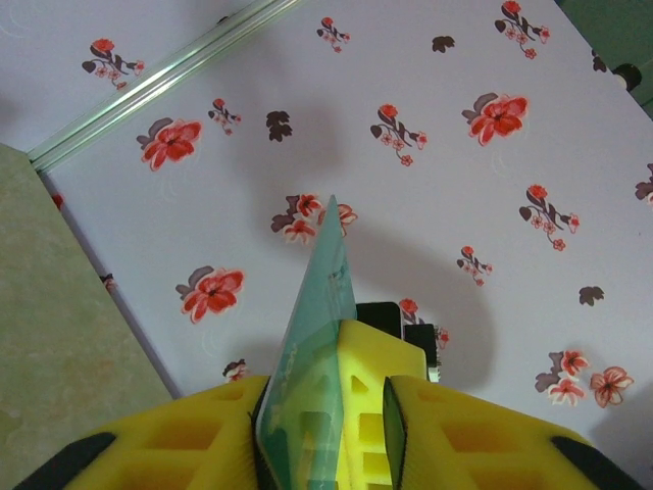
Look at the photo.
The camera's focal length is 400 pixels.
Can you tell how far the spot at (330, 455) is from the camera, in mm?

117 millimeters

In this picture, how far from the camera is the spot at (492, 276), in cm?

67 centimeters

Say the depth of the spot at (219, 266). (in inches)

27 inches

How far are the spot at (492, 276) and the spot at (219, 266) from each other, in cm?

46 centimeters

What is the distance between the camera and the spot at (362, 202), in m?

0.69 meters

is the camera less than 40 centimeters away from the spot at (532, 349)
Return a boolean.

false

